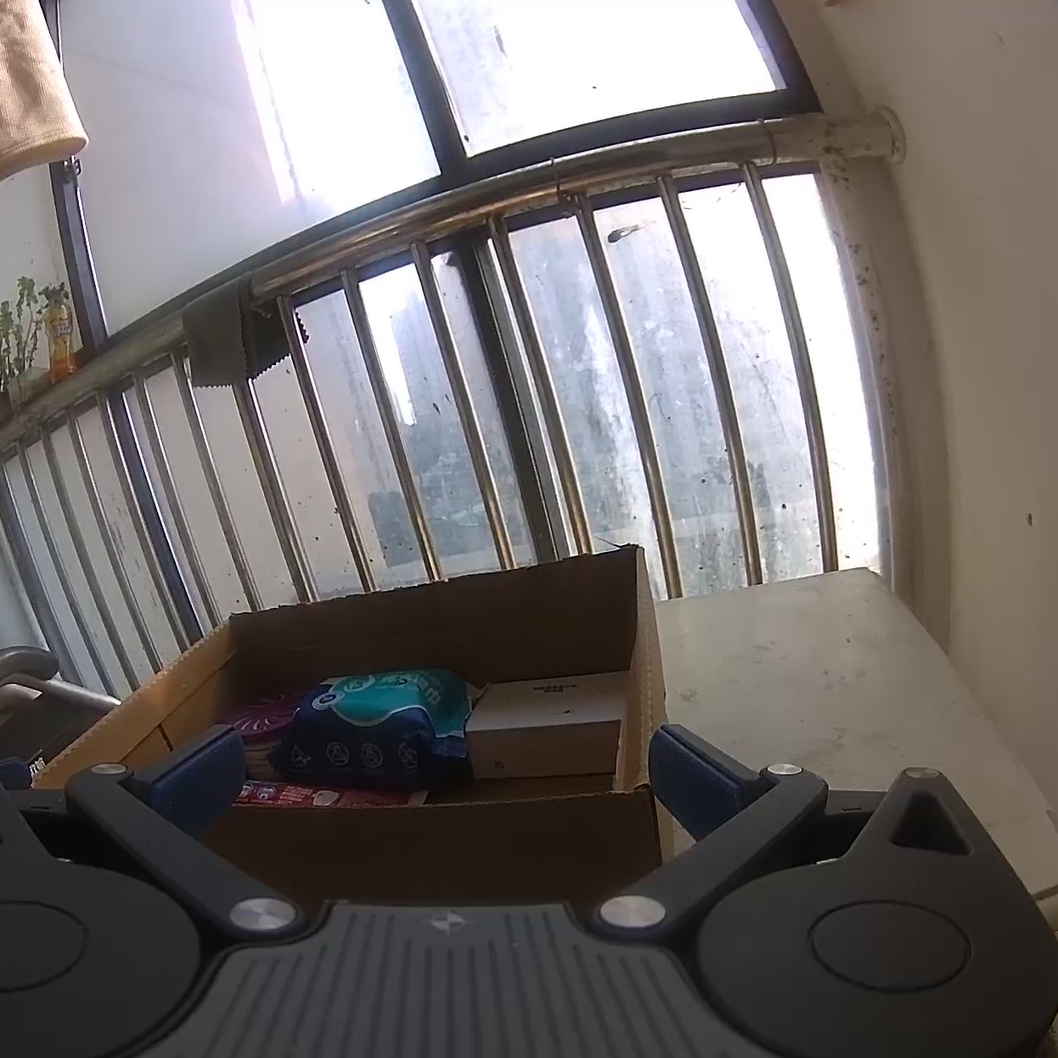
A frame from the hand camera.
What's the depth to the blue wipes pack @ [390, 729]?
I'd estimate 36.5 cm.
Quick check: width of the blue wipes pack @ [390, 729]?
Looks like 7.2 cm.
